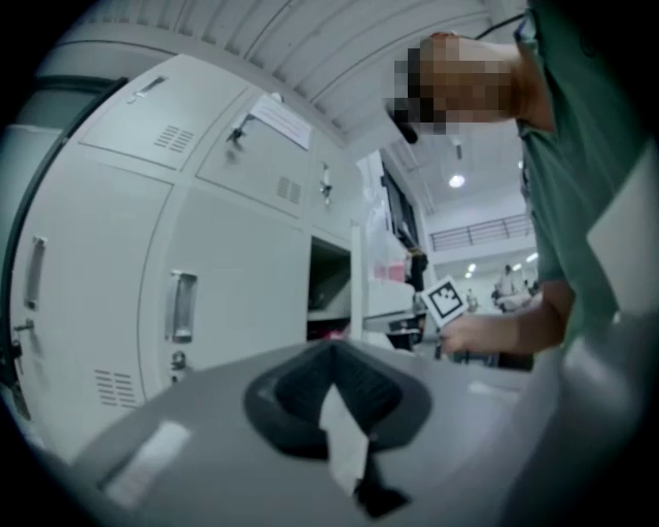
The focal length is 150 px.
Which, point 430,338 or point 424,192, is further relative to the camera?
point 424,192

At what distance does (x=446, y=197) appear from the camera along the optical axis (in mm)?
5219

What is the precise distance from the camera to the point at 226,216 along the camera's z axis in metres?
0.25

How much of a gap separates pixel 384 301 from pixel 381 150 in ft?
13.52

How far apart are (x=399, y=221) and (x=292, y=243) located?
3.64 meters

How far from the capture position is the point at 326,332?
0.57 meters

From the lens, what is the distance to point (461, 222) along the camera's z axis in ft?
16.24

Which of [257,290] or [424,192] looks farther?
[424,192]

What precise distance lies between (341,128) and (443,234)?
6089 mm

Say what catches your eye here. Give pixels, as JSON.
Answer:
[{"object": "handle", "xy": [183, 306]}]

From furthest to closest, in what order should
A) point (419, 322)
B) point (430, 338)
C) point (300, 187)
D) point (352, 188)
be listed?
point (352, 188) → point (300, 187) → point (419, 322) → point (430, 338)

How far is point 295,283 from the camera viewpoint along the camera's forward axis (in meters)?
0.35

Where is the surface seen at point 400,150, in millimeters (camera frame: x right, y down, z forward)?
(1866, -3041, 3380)

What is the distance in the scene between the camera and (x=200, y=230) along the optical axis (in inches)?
8.50

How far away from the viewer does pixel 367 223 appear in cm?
83.7

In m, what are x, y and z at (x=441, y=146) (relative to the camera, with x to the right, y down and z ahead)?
(3.204, -3.406, 3.242)

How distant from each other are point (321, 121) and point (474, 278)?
310.80 inches

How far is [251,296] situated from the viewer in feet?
0.88
